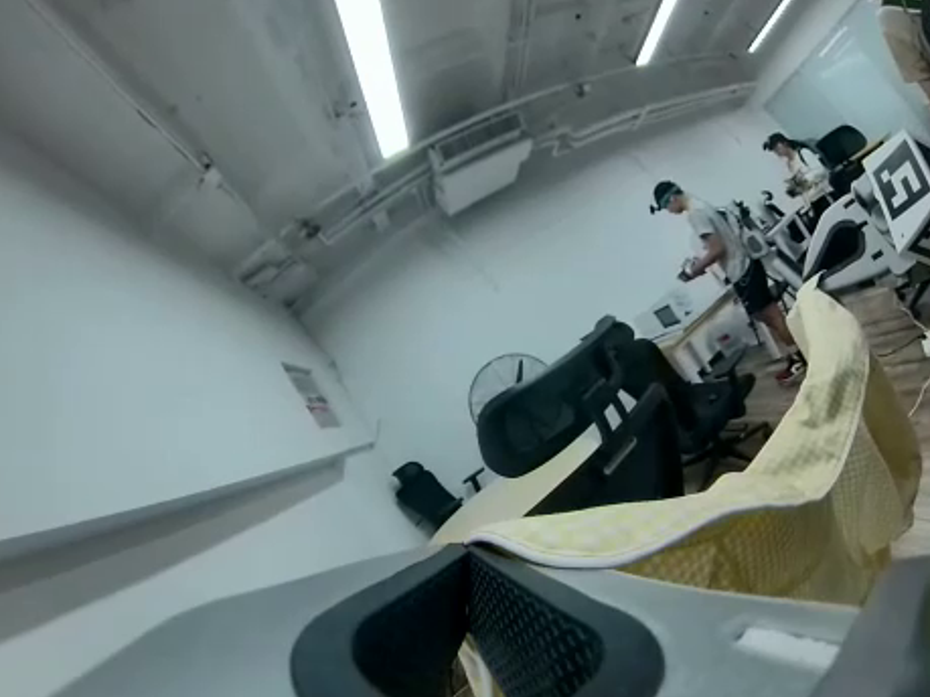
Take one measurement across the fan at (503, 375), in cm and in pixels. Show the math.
True size: about 66.2 cm
Endpoints: (469, 401), (529, 357)
Apparent size = sqrt((529 - 469)^2 + (401 - 357)^2) = 74 px
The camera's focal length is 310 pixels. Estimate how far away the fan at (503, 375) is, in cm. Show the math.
Depth = focal length * true size / apparent size = 310 * 66.2 / 74 = 277.3 cm
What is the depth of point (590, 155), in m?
3.295
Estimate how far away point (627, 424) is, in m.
0.511
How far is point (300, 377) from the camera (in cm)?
219.1
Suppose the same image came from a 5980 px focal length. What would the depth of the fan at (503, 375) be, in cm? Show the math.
Depth = focal length * true size / apparent size = 5980 * 66.2 / 74 = 5349.7 cm
